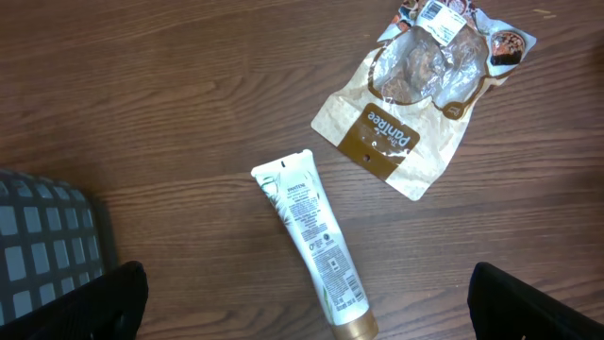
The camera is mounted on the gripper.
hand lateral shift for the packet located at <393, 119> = right by 4.1 inches
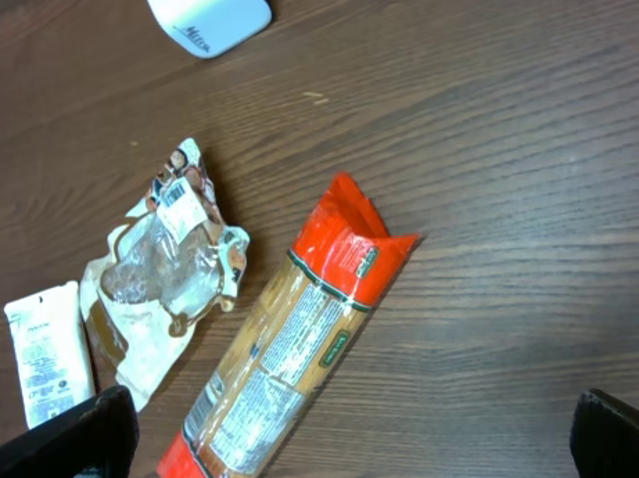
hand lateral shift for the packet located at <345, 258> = left by 0.2 inches
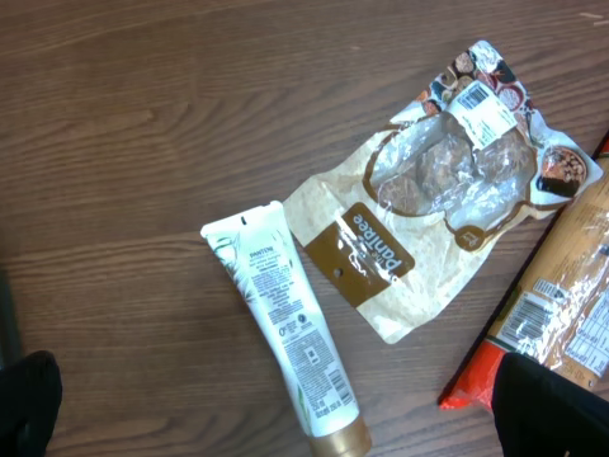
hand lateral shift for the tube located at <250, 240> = left by 0.7 inches
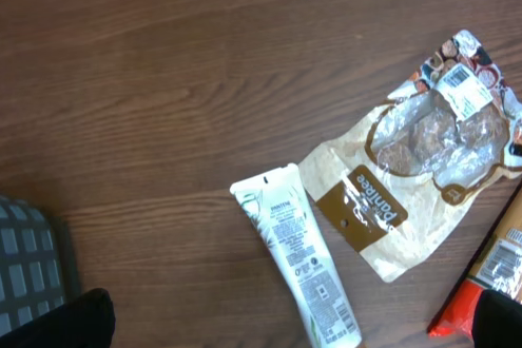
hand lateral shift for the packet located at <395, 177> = right by 4.1 inches
